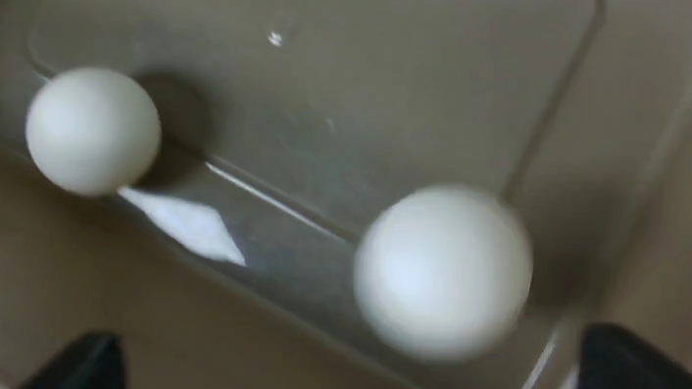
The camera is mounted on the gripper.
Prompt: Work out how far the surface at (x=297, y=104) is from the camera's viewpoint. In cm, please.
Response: In camera coordinates, the surface at (x=297, y=104) has a depth of 27.6cm.

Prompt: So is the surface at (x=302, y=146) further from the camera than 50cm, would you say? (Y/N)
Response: N.

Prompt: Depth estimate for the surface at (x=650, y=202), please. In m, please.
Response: Relative to the camera, the surface at (x=650, y=202) sits at a depth of 0.246m.

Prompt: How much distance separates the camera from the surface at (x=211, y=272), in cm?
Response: From where the picture was taken, the surface at (x=211, y=272) is about 28.3cm away.

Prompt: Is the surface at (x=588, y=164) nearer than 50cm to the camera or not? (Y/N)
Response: Y.

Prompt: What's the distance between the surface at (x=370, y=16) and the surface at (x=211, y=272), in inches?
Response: Going straight from the surface at (x=370, y=16) to the surface at (x=211, y=272) covers 3.7in.

